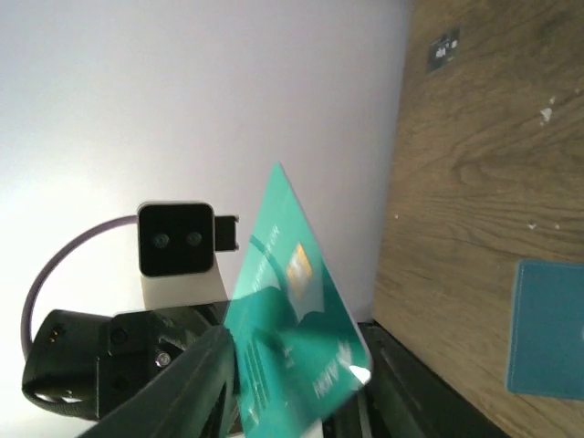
the surface at (328, 335) → the surface at (490, 413) length	41.9 cm
front-most of the surface at (83, 47), the surface at (431, 286)	the surface at (431, 286)
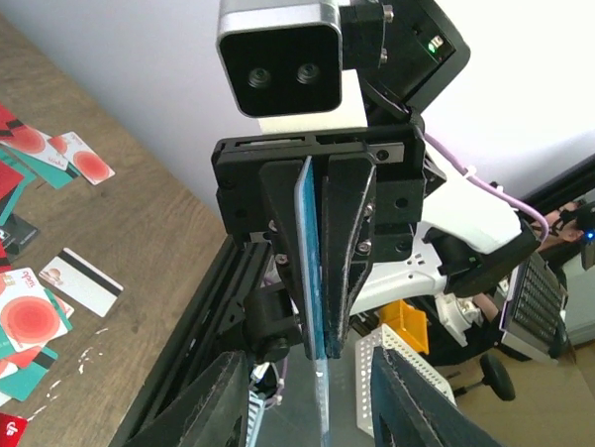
the surface at (20, 69) → the surface at (307, 341) length	68.0 cm
front-most of the surface at (441, 42), the surface at (122, 149)	the surface at (441, 42)
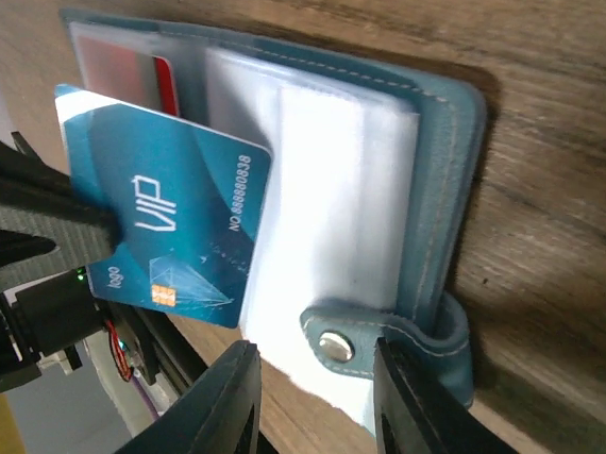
the surface at (153, 97) → the surface at (120, 441) length	377.7 cm
front-most of the surface at (286, 180), the surface at (66, 81)	the surface at (286, 180)
